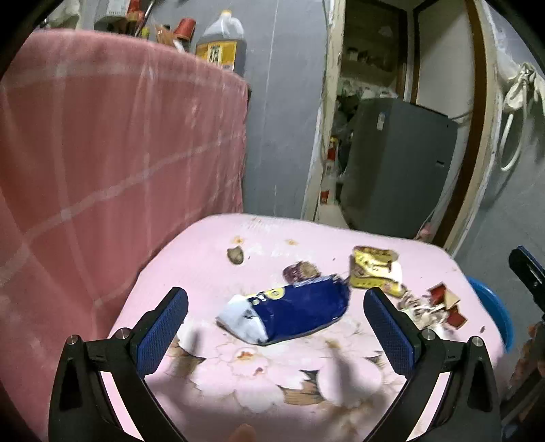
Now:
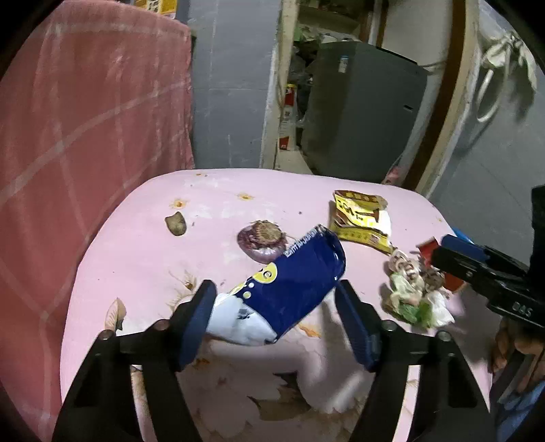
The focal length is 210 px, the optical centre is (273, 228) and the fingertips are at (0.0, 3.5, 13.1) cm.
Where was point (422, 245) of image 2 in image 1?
[432, 289]
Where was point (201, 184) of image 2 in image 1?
[256, 228]
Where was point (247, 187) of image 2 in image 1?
[293, 235]
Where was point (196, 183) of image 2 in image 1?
[252, 226]
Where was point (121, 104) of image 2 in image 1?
[193, 147]
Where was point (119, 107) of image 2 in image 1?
[191, 150]
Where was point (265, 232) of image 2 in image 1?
[306, 270]
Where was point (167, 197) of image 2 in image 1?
[228, 234]
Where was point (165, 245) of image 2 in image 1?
[225, 269]
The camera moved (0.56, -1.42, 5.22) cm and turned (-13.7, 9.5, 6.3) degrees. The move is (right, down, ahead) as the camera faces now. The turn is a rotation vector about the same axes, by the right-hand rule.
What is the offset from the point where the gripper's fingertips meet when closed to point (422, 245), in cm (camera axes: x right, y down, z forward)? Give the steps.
Match in image 1: (432, 289)
Lens distortion: too large to triangulate
Depth by eye ≈ 17.7 cm
Right of the camera ≈ 15.5 cm
Down from the camera ≈ 1.7 cm
Offset = (right, down, depth) - fingertips = (15.5, 1.7, 17.7) - (0.0, 3.5, 13.1) = (15.5, -1.8, 4.6) cm
Would closing now pinch that exact spot? no
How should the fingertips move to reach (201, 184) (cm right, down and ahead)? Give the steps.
Match in image 1: (256, 228)
Lens distortion: too large to triangulate
Depth by eye ≈ 21.5 cm
Right of the camera ≈ -7.8 cm
Down from the camera ≈ -4.8 cm
Offset = (right, down, depth) - fingertips = (-7.8, -4.8, 21.5) - (0.0, 3.5, 13.1) = (-7.8, -8.3, 8.4) cm
Would closing now pinch that exact spot? no
